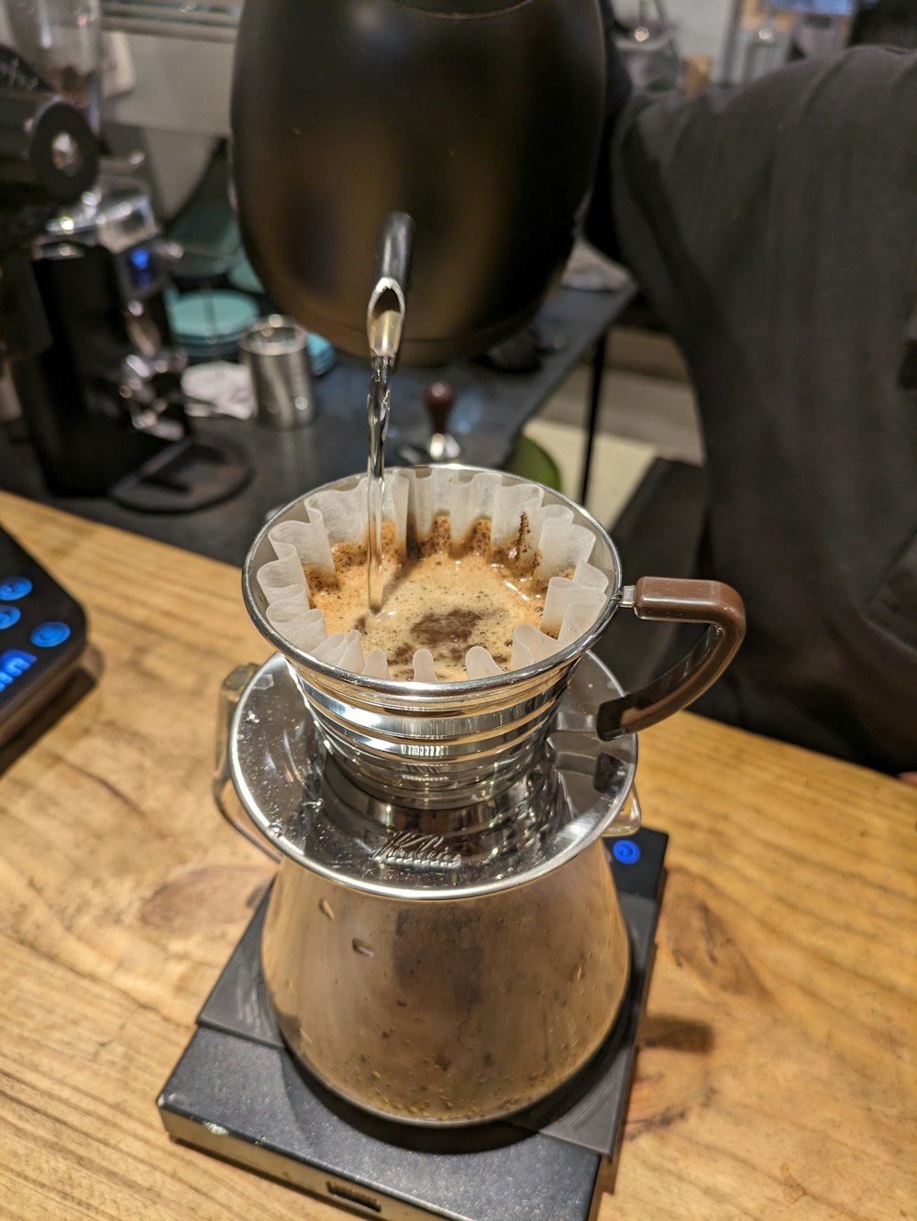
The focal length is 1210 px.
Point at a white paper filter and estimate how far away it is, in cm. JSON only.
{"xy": [424, 511], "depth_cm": 41.2}
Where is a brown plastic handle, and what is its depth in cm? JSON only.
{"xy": [691, 665], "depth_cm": 36.3}
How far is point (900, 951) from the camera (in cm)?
47.5
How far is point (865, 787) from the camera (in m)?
0.543
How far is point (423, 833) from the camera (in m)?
0.370
